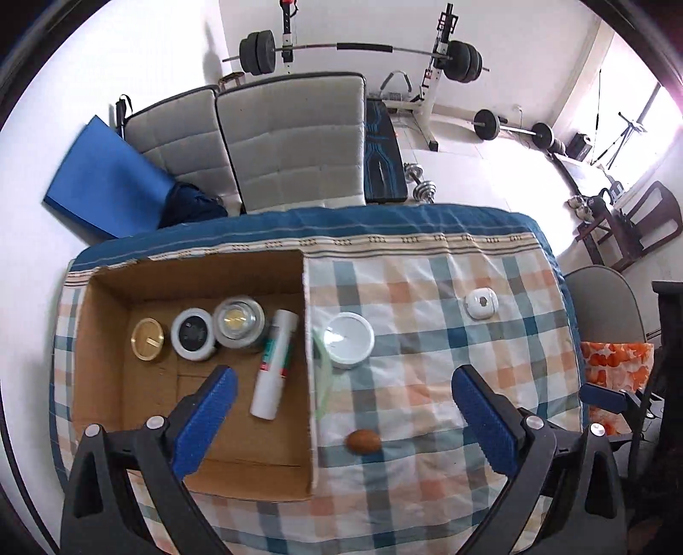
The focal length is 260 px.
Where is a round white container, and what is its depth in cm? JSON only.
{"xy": [349, 340], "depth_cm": 31.4}
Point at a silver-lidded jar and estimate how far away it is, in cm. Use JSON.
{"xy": [238, 322], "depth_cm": 28.3}
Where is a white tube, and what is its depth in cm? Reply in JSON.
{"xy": [274, 364], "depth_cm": 29.1}
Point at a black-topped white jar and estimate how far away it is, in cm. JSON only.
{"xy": [193, 335], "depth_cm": 30.5}
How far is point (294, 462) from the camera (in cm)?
27.0
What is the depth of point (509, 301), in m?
0.356
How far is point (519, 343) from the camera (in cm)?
33.1
